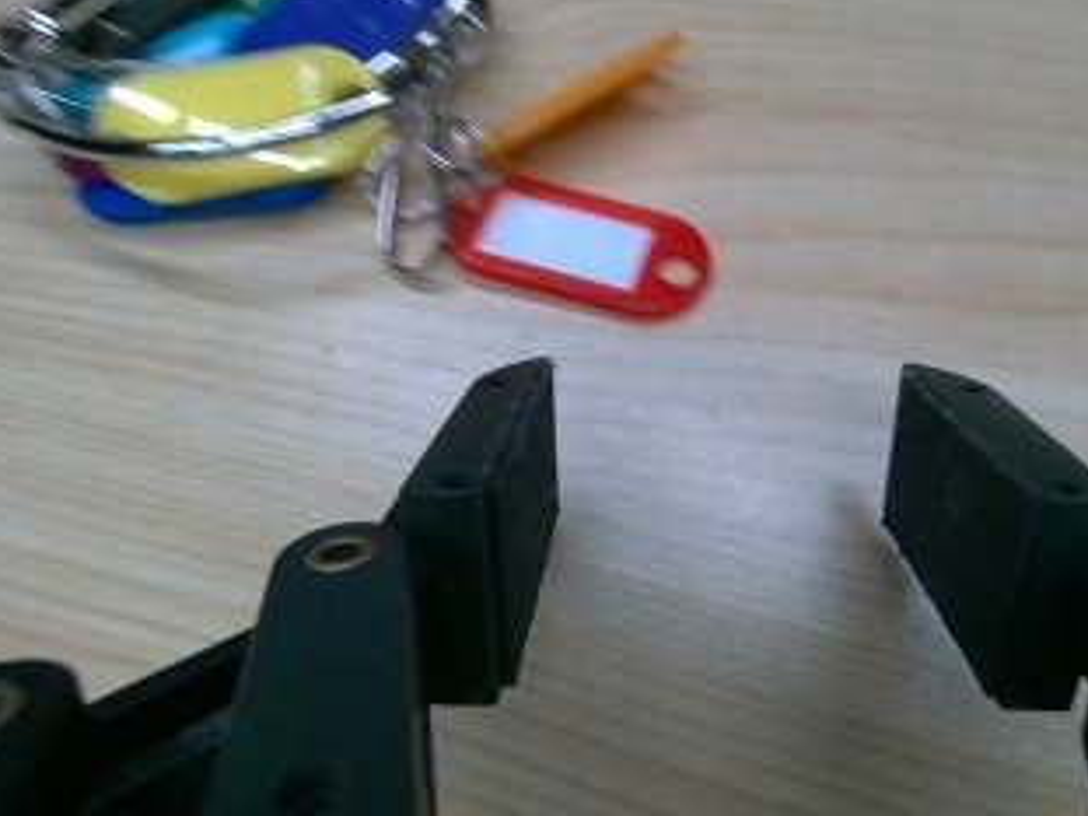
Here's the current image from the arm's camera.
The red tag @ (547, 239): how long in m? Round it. about 0.05 m
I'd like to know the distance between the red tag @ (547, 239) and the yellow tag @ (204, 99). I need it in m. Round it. about 0.06 m
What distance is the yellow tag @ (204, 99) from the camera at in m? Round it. about 0.13 m
